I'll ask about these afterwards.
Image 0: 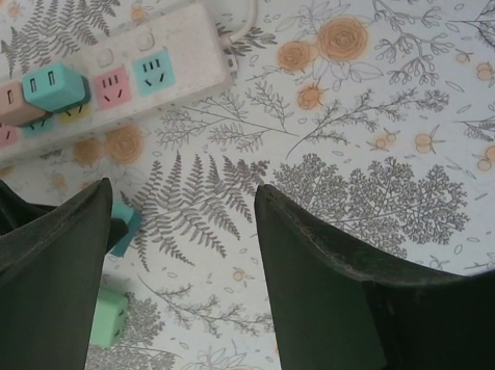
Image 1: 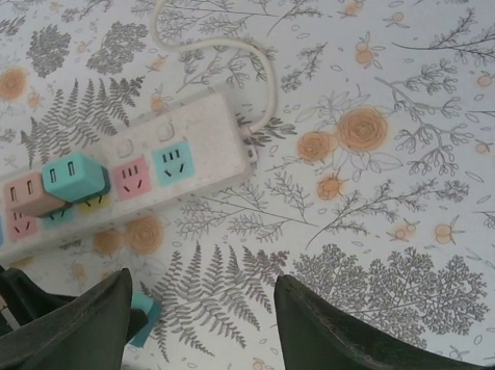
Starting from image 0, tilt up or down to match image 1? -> up
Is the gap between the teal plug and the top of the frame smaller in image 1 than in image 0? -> no
